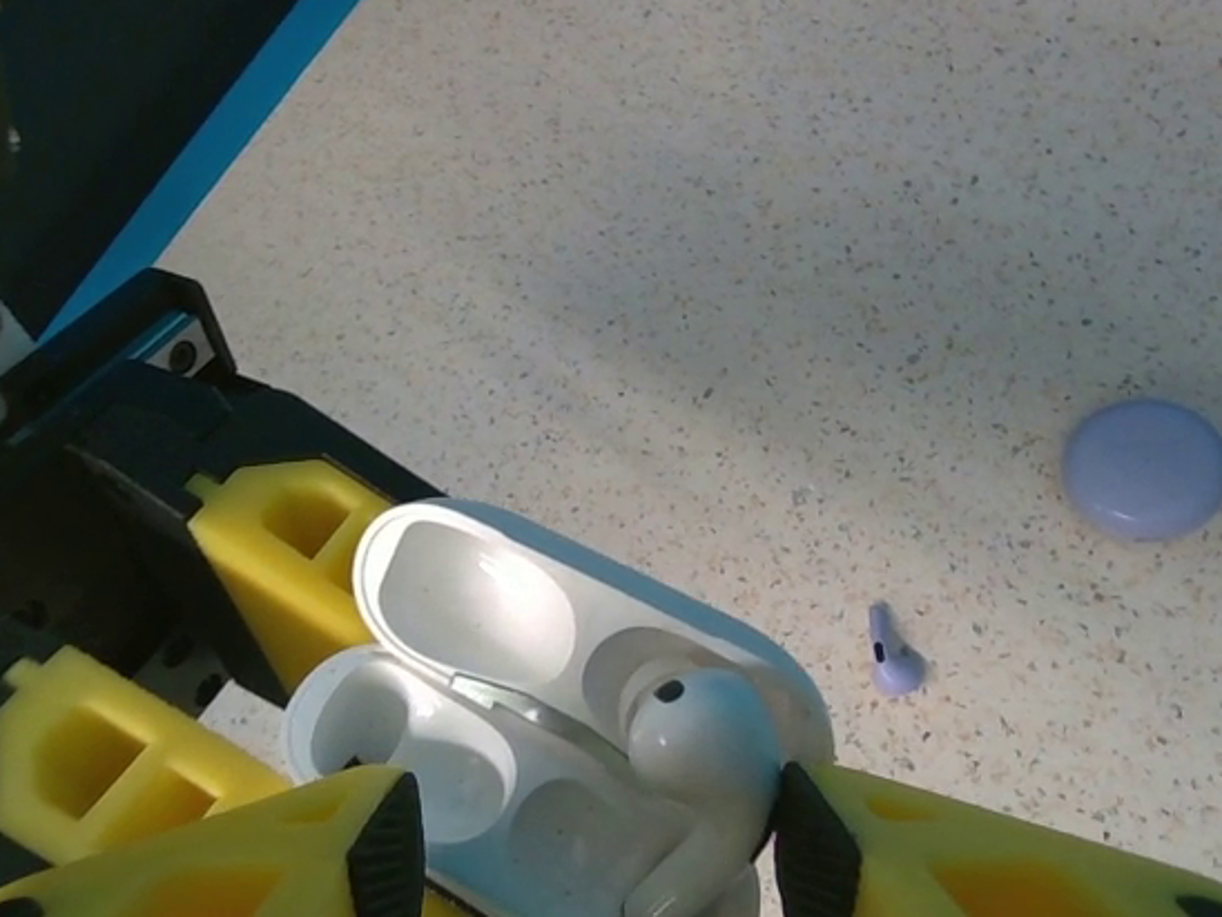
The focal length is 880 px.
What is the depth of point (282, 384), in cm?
49.6
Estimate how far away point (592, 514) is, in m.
0.388
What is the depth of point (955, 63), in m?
0.386
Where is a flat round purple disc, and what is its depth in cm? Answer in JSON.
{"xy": [1147, 469], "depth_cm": 28.7}
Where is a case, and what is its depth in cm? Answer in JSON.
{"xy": [456, 587], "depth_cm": 10.6}
